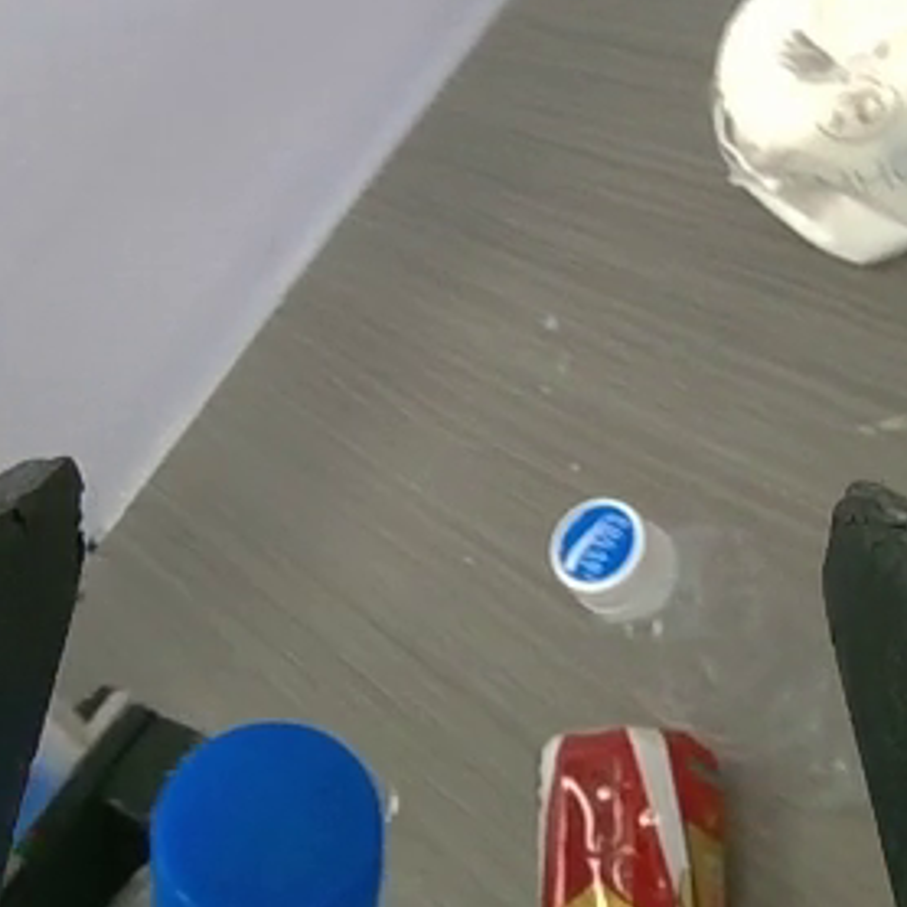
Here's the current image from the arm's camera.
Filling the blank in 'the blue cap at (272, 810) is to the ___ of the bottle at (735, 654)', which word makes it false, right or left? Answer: right
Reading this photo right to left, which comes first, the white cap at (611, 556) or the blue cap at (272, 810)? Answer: the white cap
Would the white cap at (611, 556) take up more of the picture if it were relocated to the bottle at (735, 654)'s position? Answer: no
